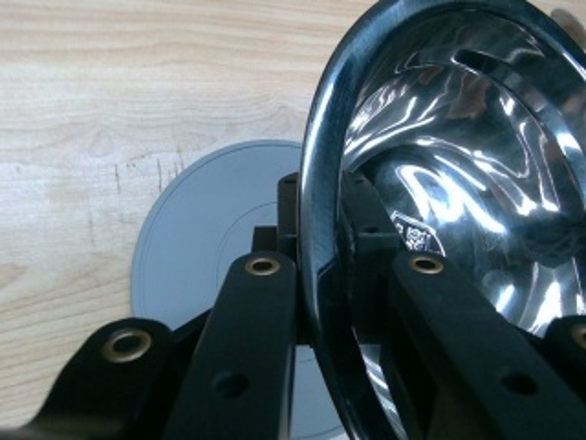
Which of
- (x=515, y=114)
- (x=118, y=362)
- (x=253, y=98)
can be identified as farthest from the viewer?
(x=253, y=98)

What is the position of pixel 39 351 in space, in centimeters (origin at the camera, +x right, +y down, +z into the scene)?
(-10.8, 5.6, 16.9)

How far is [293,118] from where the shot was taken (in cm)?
24.5

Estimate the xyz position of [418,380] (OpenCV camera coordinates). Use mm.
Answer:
(21, 27, 66)

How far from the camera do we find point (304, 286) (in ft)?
0.272

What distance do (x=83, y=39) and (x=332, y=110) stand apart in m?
0.189

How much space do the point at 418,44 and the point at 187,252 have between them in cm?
13.7

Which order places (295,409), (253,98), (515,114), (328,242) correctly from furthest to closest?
(253,98) → (295,409) → (515,114) → (328,242)

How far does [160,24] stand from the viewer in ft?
0.762

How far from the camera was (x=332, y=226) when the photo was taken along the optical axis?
85mm

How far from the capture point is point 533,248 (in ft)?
0.551

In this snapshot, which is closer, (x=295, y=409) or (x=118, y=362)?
(x=118, y=362)

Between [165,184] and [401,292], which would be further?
[165,184]

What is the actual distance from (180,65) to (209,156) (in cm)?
6.1

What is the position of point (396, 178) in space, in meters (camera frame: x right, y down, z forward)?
(0.043, -0.017, 0.164)

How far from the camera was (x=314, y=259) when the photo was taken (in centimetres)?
8.3

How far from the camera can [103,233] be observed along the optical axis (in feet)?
0.625

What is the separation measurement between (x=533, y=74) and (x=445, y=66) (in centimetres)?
3.7

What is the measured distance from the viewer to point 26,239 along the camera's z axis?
0.179 metres

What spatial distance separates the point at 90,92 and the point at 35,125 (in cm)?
3.2

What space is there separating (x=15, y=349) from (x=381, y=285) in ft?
0.536

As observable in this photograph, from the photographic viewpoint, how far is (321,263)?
83 millimetres

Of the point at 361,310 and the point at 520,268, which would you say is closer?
the point at 361,310
